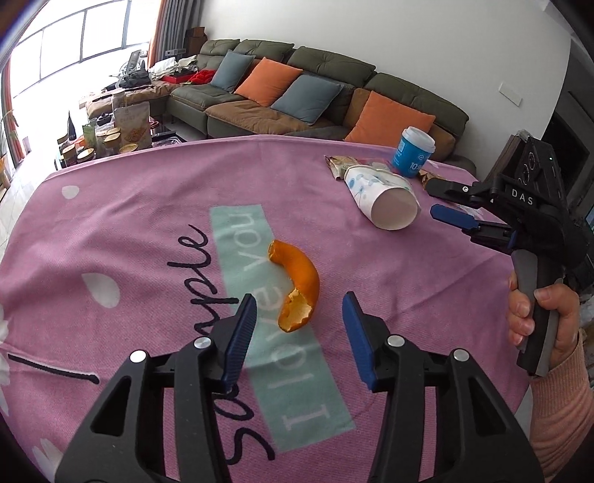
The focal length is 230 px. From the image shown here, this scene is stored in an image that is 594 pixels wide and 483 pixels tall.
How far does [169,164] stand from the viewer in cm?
20.0

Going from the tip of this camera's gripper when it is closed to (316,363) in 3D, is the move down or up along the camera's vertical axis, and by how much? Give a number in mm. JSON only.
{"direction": "down", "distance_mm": 34}

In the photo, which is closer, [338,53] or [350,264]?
[350,264]

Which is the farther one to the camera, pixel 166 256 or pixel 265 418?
pixel 166 256

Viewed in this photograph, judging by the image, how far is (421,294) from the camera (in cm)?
16.4

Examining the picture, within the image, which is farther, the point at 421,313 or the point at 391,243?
the point at 391,243

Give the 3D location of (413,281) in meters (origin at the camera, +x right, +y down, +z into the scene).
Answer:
(0.093, 0.035, 0.171)

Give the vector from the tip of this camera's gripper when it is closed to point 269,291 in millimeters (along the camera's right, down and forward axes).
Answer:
(-19, -2, 9)

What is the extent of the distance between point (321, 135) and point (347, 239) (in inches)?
41.86

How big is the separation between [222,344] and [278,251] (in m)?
0.08

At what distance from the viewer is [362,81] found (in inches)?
44.55

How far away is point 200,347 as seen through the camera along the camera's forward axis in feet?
0.23

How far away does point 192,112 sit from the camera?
1.33m

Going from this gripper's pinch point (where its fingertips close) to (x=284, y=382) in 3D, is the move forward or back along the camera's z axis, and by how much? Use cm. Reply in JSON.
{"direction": "back", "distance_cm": 2.7}

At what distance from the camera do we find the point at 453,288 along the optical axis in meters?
0.18

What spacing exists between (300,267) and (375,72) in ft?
5.02

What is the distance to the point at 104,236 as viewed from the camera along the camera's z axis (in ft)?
0.42

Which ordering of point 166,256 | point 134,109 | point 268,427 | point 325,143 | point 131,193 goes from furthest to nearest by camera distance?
point 134,109 → point 325,143 → point 131,193 → point 166,256 → point 268,427

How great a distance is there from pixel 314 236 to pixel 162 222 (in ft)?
0.40

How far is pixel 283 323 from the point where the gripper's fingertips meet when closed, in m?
0.02

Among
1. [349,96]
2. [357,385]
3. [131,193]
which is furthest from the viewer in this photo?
[349,96]

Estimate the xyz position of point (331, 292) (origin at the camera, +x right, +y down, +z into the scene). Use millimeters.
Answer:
(21, 35, 148)

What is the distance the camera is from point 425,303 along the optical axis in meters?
0.16

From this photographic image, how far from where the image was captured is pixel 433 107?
3.056ft

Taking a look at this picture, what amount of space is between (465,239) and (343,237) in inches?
7.12

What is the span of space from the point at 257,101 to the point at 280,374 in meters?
1.63

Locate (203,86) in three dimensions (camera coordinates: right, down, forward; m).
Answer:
(-0.826, -1.294, 1.496)
